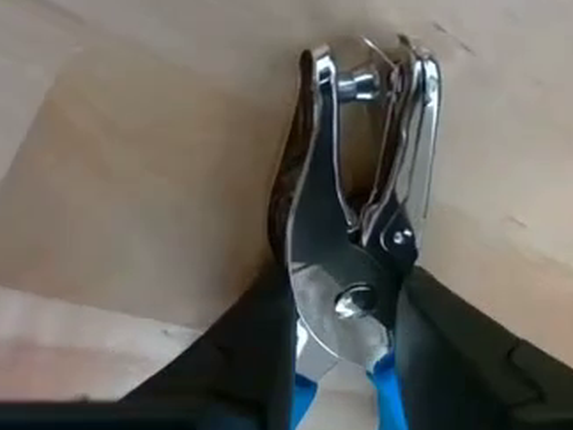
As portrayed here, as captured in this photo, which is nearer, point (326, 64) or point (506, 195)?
point (326, 64)

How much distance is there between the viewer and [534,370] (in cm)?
6.6

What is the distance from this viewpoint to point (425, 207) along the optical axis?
0.314 ft

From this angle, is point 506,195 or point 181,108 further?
point 506,195

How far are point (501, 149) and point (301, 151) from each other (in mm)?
40

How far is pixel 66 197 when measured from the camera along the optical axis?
0.081m

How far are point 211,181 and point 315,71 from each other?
2.3cm

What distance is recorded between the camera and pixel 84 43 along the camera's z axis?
0.222 ft

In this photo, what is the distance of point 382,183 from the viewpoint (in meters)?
0.091

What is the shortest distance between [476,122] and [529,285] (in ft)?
0.181

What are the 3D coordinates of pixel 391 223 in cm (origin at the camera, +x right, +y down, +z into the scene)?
(1.7, 0.1, 9.5)

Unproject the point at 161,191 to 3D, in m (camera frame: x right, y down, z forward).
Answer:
(-0.018, -0.003, 0.085)

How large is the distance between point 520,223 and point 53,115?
0.298 feet

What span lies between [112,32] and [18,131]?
0.018m

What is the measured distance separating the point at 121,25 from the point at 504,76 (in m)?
0.060

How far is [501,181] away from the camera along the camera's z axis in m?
0.107

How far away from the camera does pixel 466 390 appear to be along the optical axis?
0.070m

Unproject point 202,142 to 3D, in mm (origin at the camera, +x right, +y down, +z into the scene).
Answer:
(-12, -10, 82)

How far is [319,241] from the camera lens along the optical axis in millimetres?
91

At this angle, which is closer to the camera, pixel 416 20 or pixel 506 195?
pixel 416 20

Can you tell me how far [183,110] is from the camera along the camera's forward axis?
0.254 ft
